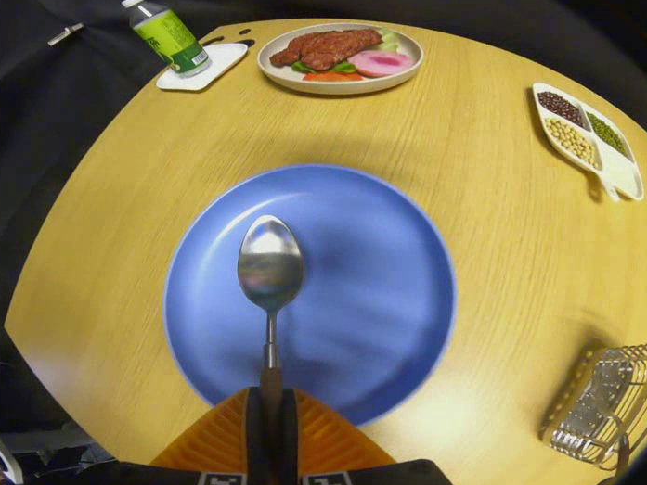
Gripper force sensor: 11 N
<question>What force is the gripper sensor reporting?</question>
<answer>11 N</answer>
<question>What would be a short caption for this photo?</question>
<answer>Gripper holding a spoon over a blue plate</answer>
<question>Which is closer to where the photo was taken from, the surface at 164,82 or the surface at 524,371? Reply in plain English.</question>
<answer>The surface at 524,371 is in front.</answer>
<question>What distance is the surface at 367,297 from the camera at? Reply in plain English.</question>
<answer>Roughly 20.9 centimeters from the viewpoint.</answer>
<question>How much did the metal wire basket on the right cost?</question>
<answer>The photo doesn't show what the basket cost, so I can't tell.</answer>
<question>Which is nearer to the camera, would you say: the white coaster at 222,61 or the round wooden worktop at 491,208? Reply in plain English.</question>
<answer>Pretty sure it's the round wooden worktop.</answer>
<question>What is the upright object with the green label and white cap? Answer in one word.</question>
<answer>Bottle</answer>
